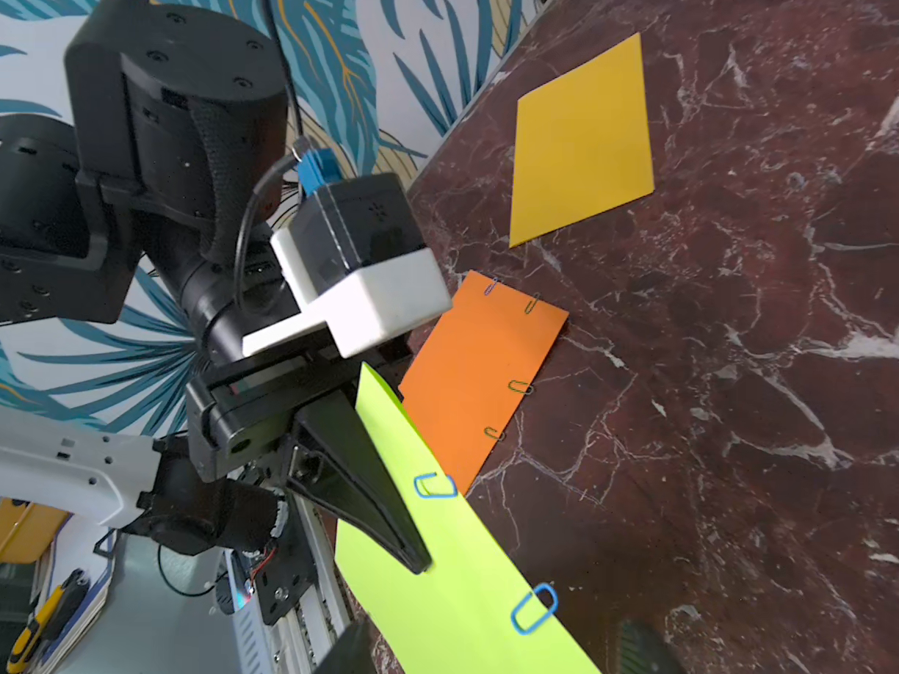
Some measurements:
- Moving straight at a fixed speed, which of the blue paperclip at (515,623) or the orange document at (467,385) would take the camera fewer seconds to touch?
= the blue paperclip
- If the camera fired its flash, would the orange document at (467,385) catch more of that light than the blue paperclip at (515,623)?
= no
